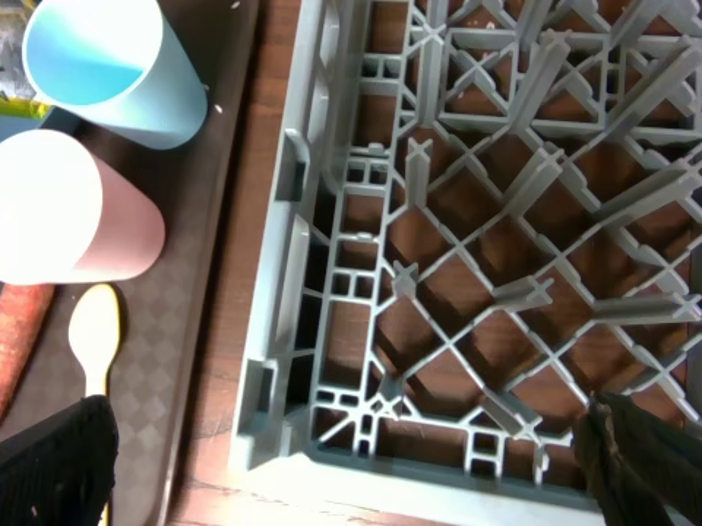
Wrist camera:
how far away is the surface at x=394, y=92 from the camera in this shot
Measure in centimetres. A rough figure will do.
It's roughly 30 cm from the lens.
Is it the surface at x=53, y=446 or the surface at x=691, y=272 that's farther from the camera?
Farther: the surface at x=691, y=272
Which is farther from the spot the photo was taken from, the surface at x=265, y=56 or the surface at x=601, y=474?
The surface at x=265, y=56 is further away.
The surface at x=165, y=123 is how far from the camera (centimetres)? A rough figure will do.
Around 27 cm.
